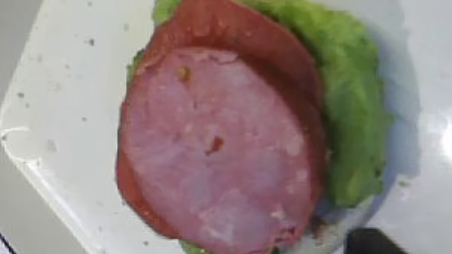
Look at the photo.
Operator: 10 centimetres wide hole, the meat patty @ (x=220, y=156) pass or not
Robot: yes
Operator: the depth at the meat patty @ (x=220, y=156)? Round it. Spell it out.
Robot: twenty-one centimetres
